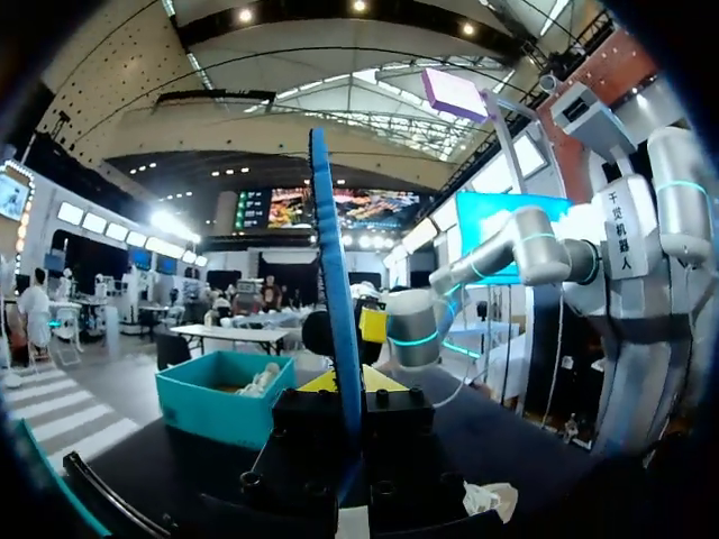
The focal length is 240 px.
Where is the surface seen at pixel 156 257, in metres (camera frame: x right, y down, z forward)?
(-5.647, -0.494, 4.930)

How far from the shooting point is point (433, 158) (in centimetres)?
545.9

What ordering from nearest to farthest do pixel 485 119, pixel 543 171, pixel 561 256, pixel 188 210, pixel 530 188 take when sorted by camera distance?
pixel 561 256
pixel 485 119
pixel 543 171
pixel 530 188
pixel 188 210

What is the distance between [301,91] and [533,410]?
6462 mm

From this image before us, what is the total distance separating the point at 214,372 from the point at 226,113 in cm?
595.5

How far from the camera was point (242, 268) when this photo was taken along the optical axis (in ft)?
21.205

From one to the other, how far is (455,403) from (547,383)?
1691 mm

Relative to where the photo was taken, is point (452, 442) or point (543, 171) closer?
point (452, 442)

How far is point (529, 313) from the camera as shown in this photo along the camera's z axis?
1632 mm

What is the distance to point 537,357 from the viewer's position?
1510mm

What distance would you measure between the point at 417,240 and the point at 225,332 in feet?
16.910

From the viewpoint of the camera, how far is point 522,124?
2246mm

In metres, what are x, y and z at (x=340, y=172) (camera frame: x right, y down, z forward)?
(-0.435, -2.792, 6.029)

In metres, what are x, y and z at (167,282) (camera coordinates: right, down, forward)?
(-5.085, 0.194, 4.914)

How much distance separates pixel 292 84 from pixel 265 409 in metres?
5.529

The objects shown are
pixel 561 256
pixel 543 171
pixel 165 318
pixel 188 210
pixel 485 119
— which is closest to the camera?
pixel 561 256

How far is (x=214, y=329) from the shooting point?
87.87 inches

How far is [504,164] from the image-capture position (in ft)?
8.615

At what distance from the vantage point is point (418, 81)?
12.115 feet

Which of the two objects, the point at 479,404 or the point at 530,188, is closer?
the point at 479,404

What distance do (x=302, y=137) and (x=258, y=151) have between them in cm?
110.8

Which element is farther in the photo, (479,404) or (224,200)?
(224,200)

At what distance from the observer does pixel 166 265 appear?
5.228 m
